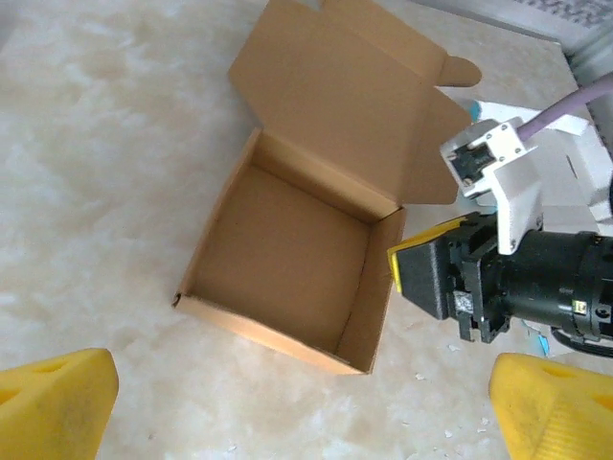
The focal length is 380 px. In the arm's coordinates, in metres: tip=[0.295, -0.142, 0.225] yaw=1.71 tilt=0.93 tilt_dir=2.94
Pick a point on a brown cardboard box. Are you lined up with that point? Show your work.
Brown cardboard box: at (287, 260)
Where the gripper would land if it went straight down: (182, 385)
Offset right in the picture ≈ 0.078 m
Offset up in the picture ≈ 0.106 m
Picture right, in the arm's axes = (cos(yaw), sin(yaw)) = (cos(1.71), sin(1.71)) = (-0.139, 0.990)
Picture up, in the arm's axes = (-sin(yaw), cos(yaw)) = (-0.990, -0.139)
Move = offset right × picture right + offset up × picture up = 0.078 × (-0.139, 0.990) + 0.106 × (-0.990, -0.139) = (-0.116, 0.062) m
Target = tip + move = (0.295, -0.142) + (-0.116, 0.062) = (0.179, -0.080) m
Length of the move = √((-0.116)² + 0.062²) = 0.132 m
Lined up (within 0.02 m)? 0.132 ≥ 0.02, so no
